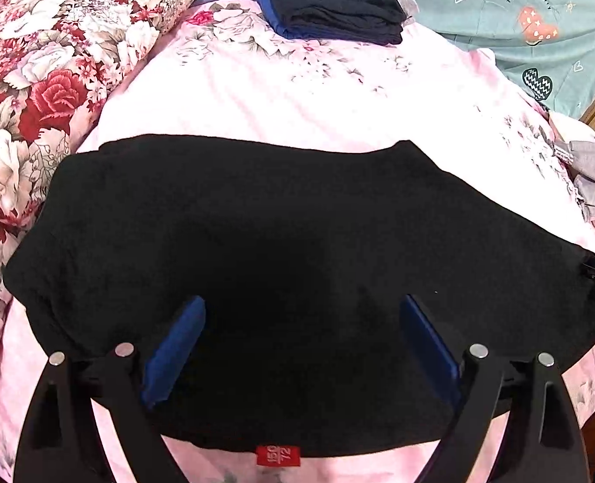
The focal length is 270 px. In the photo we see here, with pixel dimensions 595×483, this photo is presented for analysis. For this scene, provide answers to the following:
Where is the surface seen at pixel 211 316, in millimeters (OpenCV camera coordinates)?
(-50, 44, 146)

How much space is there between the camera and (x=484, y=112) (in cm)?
35.9

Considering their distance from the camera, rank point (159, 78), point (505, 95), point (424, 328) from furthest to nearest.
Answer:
point (505, 95)
point (159, 78)
point (424, 328)

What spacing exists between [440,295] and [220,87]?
0.956 ft

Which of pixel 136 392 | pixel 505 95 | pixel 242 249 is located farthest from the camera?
pixel 505 95

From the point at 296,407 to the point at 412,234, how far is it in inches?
6.04

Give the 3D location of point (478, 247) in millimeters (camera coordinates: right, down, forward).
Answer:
(171, 9, 212)

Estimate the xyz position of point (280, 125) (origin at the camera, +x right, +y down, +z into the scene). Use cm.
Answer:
(-1.6, -11.1, 23.9)

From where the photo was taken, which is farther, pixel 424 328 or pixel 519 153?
pixel 519 153

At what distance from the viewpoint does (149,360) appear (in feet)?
0.233

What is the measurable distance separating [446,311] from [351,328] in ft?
0.274

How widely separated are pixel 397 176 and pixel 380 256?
85 millimetres

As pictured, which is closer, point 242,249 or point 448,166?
point 242,249

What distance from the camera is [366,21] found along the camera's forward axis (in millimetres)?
296

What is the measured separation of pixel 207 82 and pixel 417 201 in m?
0.251

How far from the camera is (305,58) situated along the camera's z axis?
289 mm

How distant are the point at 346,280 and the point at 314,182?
0.263 ft

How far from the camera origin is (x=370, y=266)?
0.182 metres

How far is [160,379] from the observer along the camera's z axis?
0.070 m

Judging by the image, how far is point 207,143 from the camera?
0.199m

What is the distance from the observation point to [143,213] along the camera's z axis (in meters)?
0.163

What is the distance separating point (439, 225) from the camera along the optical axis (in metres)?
0.212

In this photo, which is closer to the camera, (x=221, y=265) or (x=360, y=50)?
(x=221, y=265)
